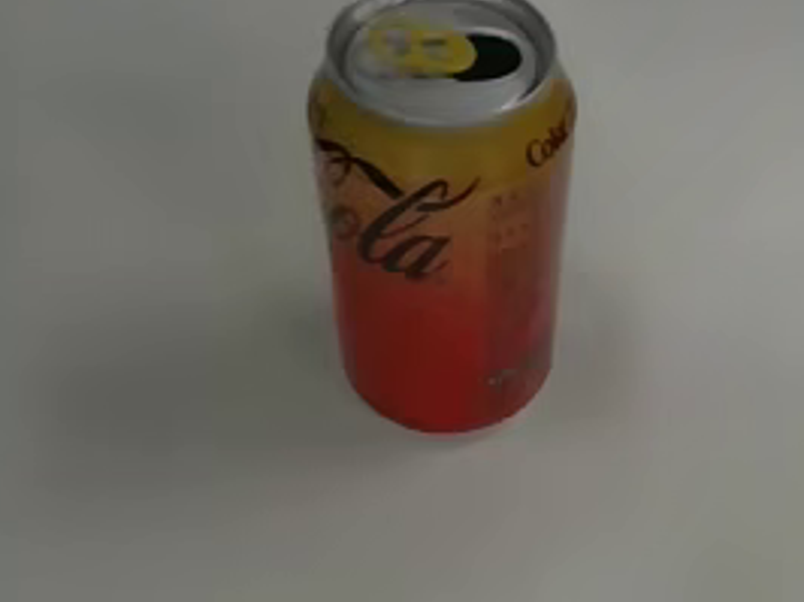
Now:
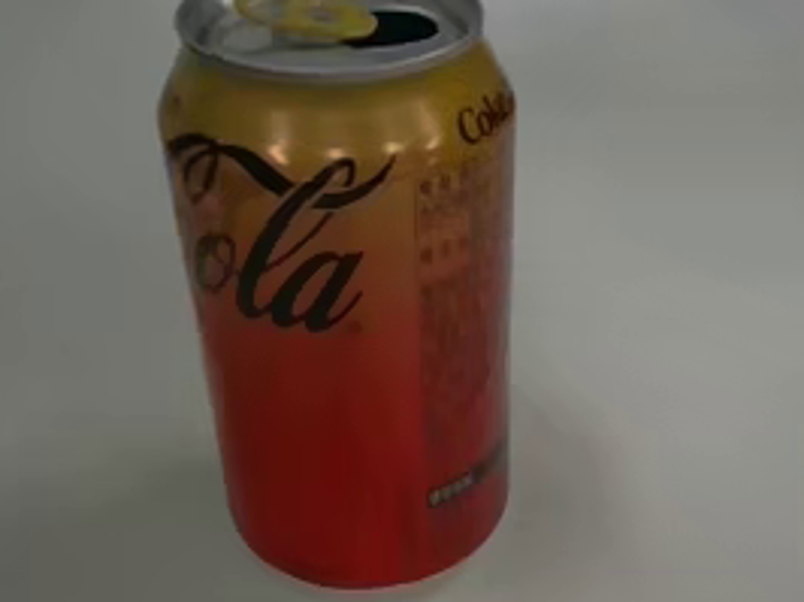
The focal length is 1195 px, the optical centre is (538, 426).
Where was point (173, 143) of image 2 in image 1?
[319, 140]
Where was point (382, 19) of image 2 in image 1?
[479, 47]
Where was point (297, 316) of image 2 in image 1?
[400, 268]
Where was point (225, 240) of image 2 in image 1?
[352, 212]
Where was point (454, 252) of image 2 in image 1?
[517, 234]
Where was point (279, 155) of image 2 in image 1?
[394, 173]
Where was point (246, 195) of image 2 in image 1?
[369, 190]
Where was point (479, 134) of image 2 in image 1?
[542, 158]
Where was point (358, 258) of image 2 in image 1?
[446, 241]
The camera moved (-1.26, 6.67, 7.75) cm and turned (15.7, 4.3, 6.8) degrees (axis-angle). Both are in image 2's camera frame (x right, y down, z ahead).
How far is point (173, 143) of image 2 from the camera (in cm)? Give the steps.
In image 1: (319, 140)
Lens distortion: small
Without the rotation = (319, 140) rotated by (-15.7, -4.3, -6.8) degrees = (218, 503)
Parallax in y = 503 - 143 = 360 px
Pixels from centre = 503 - 426 = 77 px
Depth = (focal length * move down - pixels from centre * move ahead) / parallax = (1195 * 6.67 - 77 * 7.75) / 360 = (7970.65 - 596.75) / 360 = 7373.9 / 360 = 20.5 cm
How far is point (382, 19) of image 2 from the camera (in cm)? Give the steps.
In image 1: (479, 47)
Lens distortion: small
Without the rotation = (479, 47) rotated by (-15.7, -4.3, -6.8) degrees = (369, 399)
Parallax in y = 399 - 19 = 380 px
Pixels from centre = 399 - 426 = -27 px
Depth = (focal length * move down - pixels from centre * move ahead) / parallax = (1195 * 6.67 - (-27) * 7.75) / 380 = (7970.65 - (-209.25)) / 380 = 8179.9 / 380 = 21.5 cm
